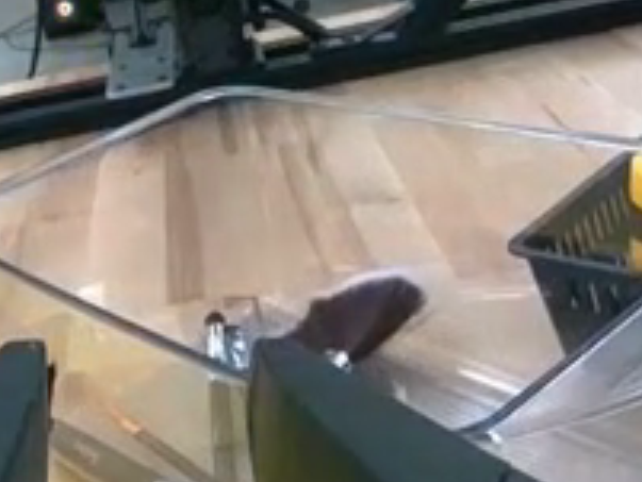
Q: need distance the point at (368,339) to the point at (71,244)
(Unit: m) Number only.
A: 0.217
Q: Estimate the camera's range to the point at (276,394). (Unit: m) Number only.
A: 0.099
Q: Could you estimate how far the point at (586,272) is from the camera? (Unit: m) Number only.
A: 0.384
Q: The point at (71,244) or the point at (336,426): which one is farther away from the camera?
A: point at (71,244)
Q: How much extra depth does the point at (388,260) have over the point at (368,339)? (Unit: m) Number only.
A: 0.085
